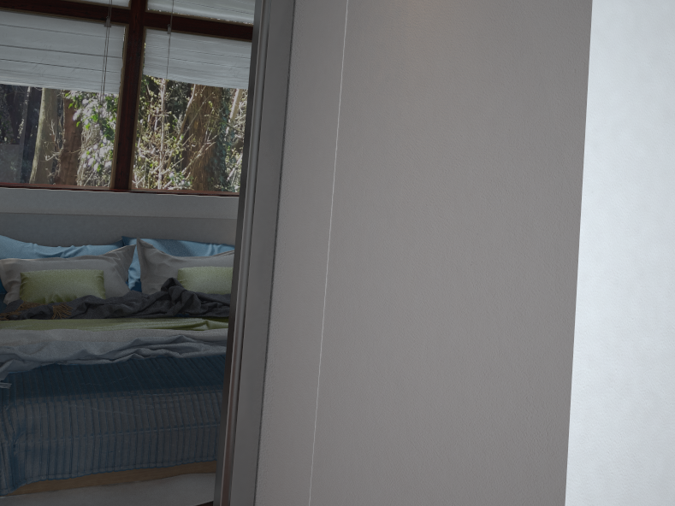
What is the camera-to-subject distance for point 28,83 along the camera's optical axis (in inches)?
193

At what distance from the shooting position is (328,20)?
1.23 m

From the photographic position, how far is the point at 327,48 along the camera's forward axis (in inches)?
48.6

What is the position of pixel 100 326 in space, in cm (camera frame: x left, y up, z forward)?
(117, -35, 383)

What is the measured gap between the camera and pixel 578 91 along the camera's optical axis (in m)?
0.72

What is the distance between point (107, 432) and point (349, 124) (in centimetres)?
224

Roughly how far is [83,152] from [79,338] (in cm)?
196

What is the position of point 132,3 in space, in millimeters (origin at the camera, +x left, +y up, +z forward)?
(1485, 1770, 5124)

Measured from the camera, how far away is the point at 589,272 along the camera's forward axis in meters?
0.74

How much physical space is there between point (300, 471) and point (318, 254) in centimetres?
35

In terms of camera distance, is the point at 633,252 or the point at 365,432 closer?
the point at 633,252

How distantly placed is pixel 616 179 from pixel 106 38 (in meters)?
4.95

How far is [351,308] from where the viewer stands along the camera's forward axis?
115 centimetres

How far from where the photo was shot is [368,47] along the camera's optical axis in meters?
1.10

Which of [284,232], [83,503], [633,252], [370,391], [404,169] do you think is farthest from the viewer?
[83,503]

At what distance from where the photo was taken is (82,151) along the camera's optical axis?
17.0ft

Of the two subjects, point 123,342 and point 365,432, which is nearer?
point 365,432

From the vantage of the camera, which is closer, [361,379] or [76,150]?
[361,379]

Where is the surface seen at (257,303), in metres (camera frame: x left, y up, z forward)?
(0.15, -0.09, 1.43)

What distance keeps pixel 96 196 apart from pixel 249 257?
4041 mm

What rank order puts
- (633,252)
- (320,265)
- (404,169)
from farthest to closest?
(320,265), (404,169), (633,252)

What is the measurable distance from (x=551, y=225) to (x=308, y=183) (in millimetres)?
610

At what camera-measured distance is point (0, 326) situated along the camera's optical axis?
3.65 m
